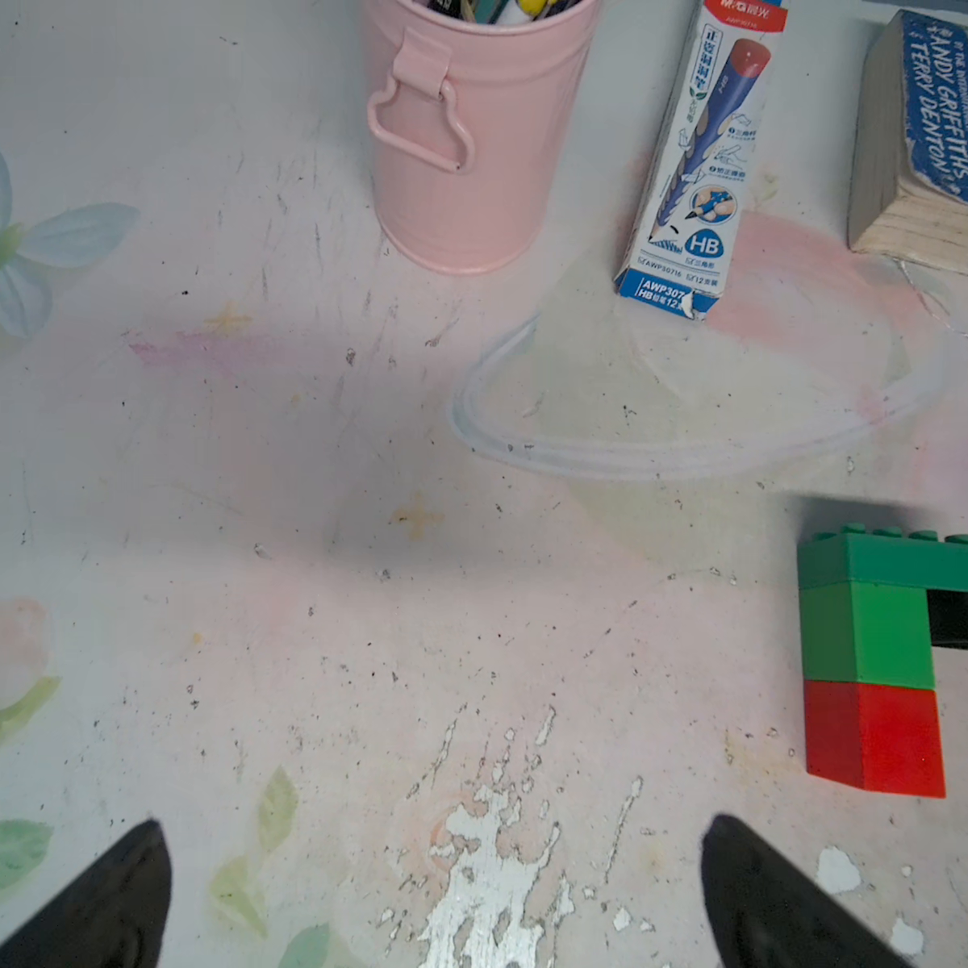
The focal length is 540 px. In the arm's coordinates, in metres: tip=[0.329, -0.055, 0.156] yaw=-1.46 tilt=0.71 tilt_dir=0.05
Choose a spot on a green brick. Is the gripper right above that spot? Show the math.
Green brick: pixel (864, 623)
Going straight down, the gripper lands at: (416, 723)
Error right in the image ≈ 0.185 m
Error up in the image ≈ 0.040 m
Image right, in the arm's axes = (cos(yaw), sin(yaw)) = (cos(-1.46), sin(-1.46)) = (0.111, -0.994)
Image up, in the arm's axes = (-sin(yaw), cos(yaw)) = (0.994, 0.111)
Move = error right · image right + error up · image up = 0.185 · (0.111, -0.994) + 0.040 · (0.994, 0.111) = (0.060, -0.179) m
Target = tip + move = (0.329, -0.055) + (0.060, -0.179) = (0.389, -0.234) m
Distance to move = √(0.060² + (-0.179)²) = 0.189 m
Lined up (within 0.02 m)? 0.189 ≥ 0.02, so no
